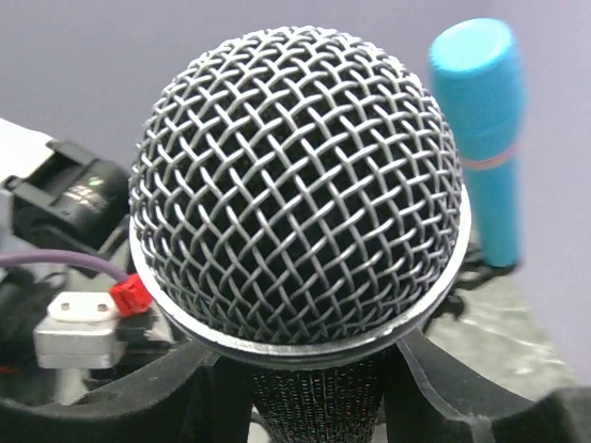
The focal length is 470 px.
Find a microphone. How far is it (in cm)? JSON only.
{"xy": [299, 203], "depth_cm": 6.9}
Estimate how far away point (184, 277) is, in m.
0.078
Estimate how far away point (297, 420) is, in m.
0.118
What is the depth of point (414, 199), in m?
0.076
